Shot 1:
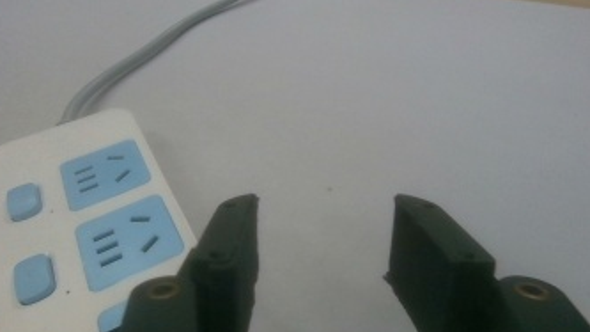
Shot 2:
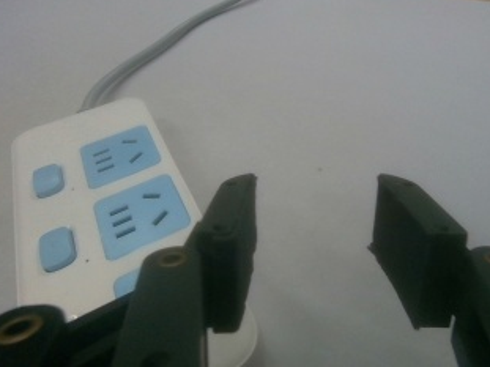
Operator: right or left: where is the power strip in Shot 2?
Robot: left
